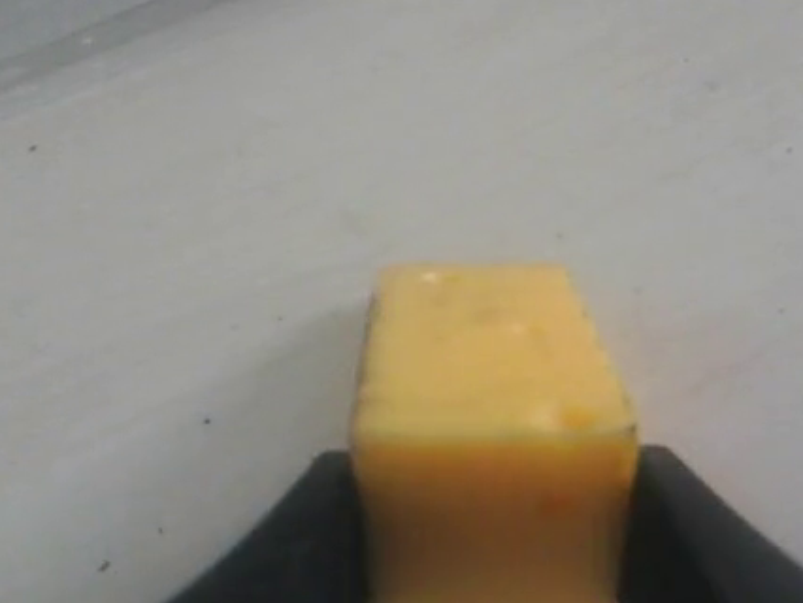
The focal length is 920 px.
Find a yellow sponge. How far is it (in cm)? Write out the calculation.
Pixel: (489, 464)
Edge pixels: (355, 473), (634, 473)
Size in pixels = 634 - 355 = 279 px
Actual size: about 3.3 cm
Depth = focal length * actual size / size in pixels = 920 * 3.3 / 279 = 10.9 cm
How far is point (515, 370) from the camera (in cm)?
12.0
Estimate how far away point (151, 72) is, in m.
0.217
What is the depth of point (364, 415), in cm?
11.0
